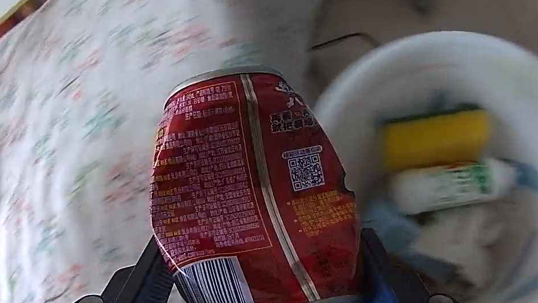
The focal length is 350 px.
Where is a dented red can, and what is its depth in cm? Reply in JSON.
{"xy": [255, 200], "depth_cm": 10.3}
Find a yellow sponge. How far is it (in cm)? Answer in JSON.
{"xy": [435, 134], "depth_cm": 24.9}
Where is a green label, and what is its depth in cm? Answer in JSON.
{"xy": [453, 184], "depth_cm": 25.0}
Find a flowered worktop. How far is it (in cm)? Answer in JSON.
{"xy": [80, 109], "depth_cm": 28.1}
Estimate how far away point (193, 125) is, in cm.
10.5
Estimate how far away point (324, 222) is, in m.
0.102
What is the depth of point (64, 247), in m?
0.233
